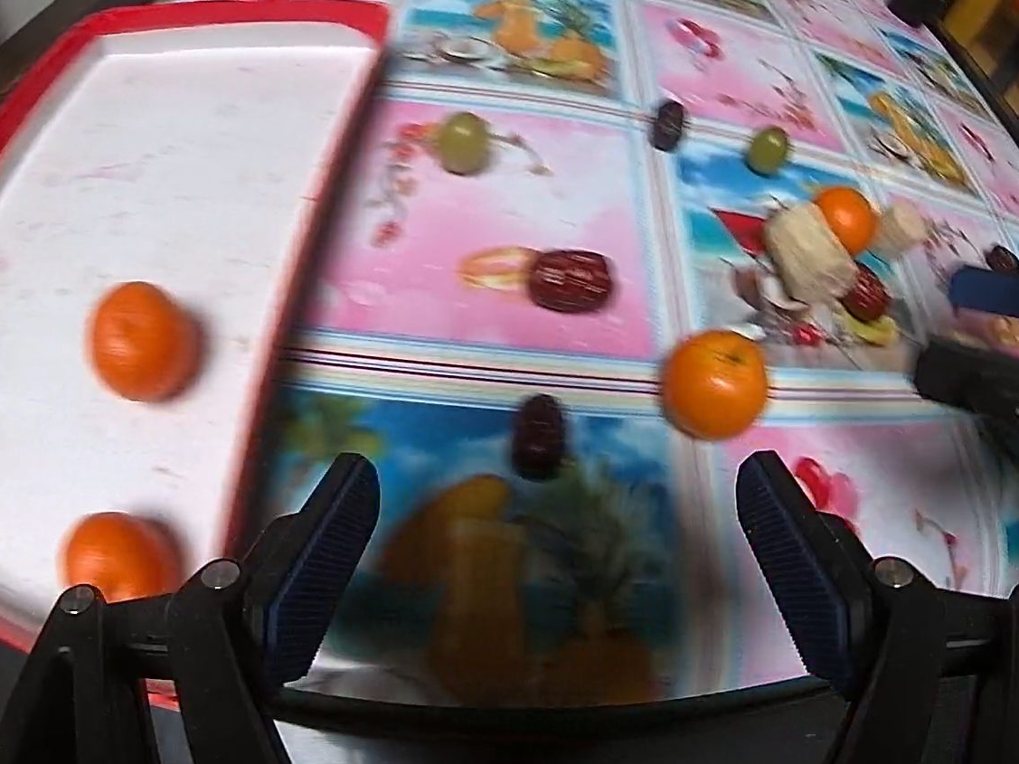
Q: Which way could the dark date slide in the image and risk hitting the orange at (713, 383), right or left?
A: right
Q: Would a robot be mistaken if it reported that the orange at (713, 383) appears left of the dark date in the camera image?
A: yes
